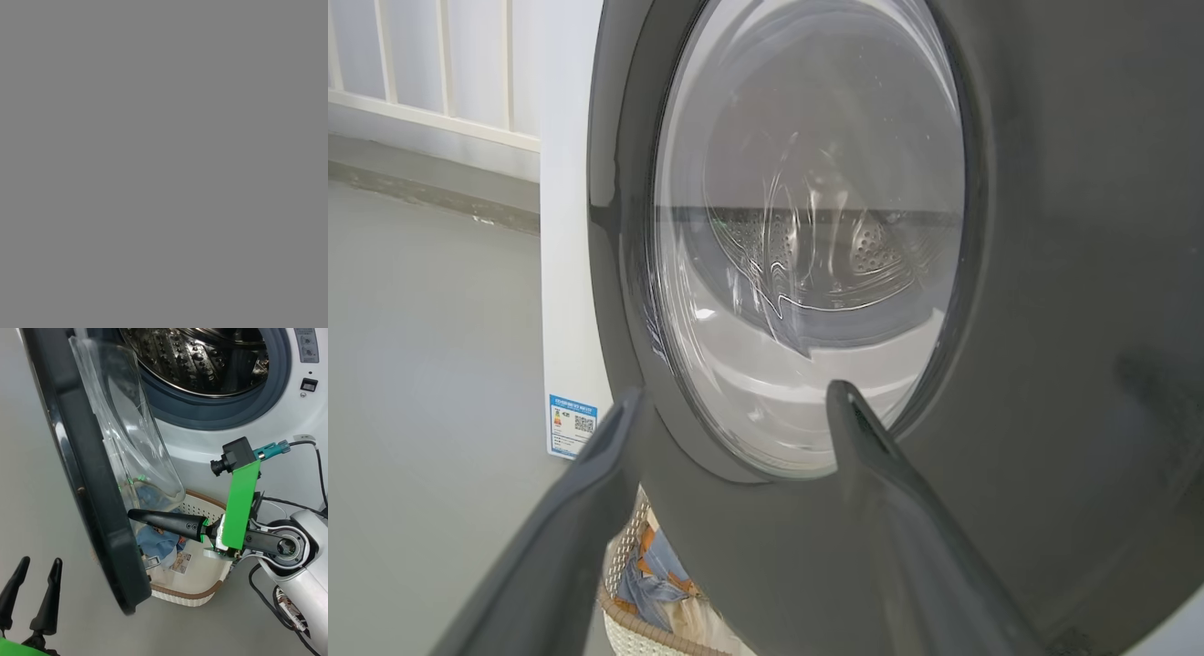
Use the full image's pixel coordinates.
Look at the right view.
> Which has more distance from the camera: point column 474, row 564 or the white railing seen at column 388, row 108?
The white railing seen at column 388, row 108.
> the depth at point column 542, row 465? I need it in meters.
0.610 meters.
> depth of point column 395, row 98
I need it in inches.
46.0 inches.
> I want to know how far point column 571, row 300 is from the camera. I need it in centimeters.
48.2 centimeters.
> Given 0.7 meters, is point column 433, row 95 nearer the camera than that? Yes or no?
No.
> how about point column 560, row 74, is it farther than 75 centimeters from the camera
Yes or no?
No.
